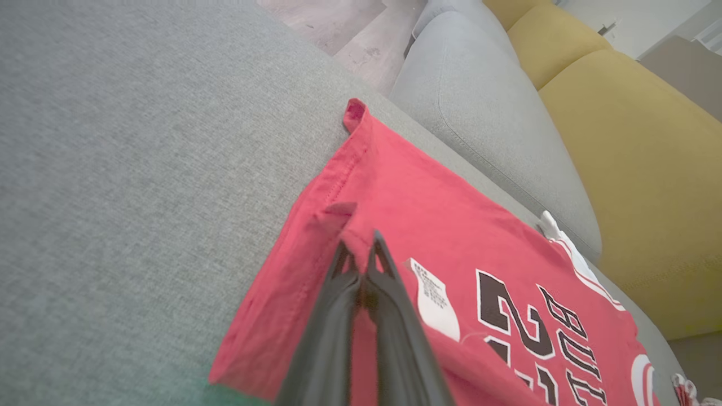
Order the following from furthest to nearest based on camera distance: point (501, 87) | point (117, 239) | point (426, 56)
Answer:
point (426, 56)
point (501, 87)
point (117, 239)

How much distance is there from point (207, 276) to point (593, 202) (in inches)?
38.21

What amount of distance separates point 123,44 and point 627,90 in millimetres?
1308

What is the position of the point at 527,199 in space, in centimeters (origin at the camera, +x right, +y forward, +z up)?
(32.2, 53.1, 3.2)

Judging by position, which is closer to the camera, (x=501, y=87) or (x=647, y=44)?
(x=501, y=87)

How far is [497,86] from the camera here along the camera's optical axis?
2.284 ft

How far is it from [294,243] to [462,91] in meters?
0.57

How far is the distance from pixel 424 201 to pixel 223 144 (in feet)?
0.50

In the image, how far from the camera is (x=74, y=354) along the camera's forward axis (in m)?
0.09

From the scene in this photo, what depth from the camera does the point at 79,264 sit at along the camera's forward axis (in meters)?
0.10

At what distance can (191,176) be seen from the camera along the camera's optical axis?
138mm

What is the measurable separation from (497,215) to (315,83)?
0.21 meters

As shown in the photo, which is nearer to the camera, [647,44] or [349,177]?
[349,177]

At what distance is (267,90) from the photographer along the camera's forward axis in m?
0.20

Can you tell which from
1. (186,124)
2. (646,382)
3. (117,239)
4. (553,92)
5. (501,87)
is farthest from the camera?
(553,92)

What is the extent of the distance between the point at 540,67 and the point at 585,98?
513 mm

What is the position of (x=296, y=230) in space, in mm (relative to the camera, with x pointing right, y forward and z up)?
(-34, 147, -8)

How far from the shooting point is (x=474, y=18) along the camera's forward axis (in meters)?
1.29

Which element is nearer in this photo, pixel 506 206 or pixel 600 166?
pixel 506 206

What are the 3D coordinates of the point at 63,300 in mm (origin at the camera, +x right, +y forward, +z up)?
(-107, 93, -30)

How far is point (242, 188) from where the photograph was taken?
14.9 cm

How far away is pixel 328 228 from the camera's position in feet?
0.48

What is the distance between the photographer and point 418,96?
573 mm
